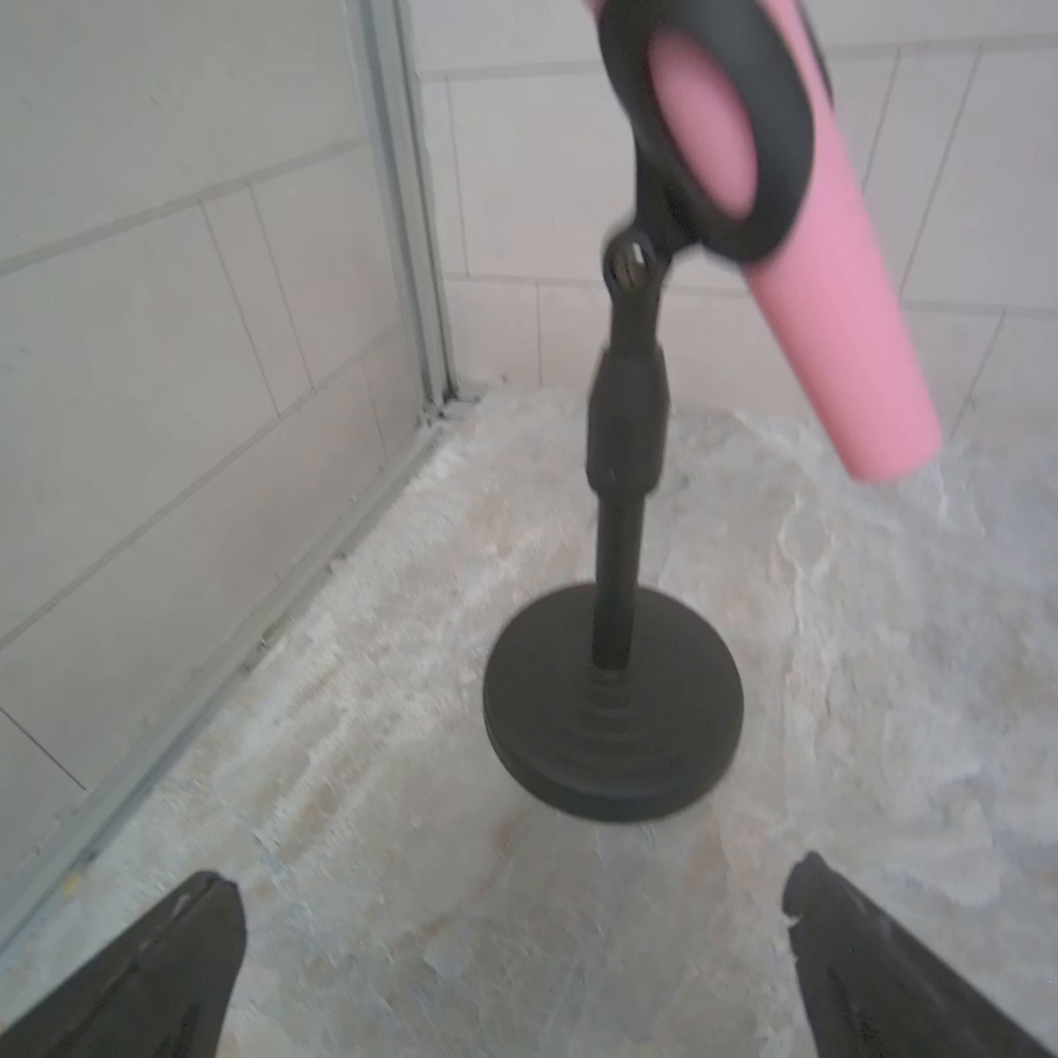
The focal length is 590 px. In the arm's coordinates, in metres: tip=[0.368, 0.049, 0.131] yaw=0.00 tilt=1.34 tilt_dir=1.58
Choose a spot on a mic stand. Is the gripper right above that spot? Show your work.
Mic stand: pixel (613, 707)
Where the gripper would land: below the picture
Offset right in the picture ~ 0.031 m
Offset up in the picture ~ 0.100 m
Picture right, in the arm's axes = (cos(yaw), sin(yaw)) = (cos(0.00), sin(0.00)) = (1.000, 0.000)
Picture up, in the arm's axes = (-sin(yaw), cos(yaw)) = (0.000, 1.000)
Move = offset right * picture right + offset up * picture up = 0.031 * (1.000, 0.000) + 0.100 * (0.000, 1.000) = (0.031, 0.100) m
Target = tip + move = (0.368, 0.049) + (0.031, 0.100) = (0.399, 0.149) m
Distance to move = sqrt(0.031**2 + 0.100**2) = 0.105 m
Lined up (within 0.02 m)? 0.105 >= 0.02, so no
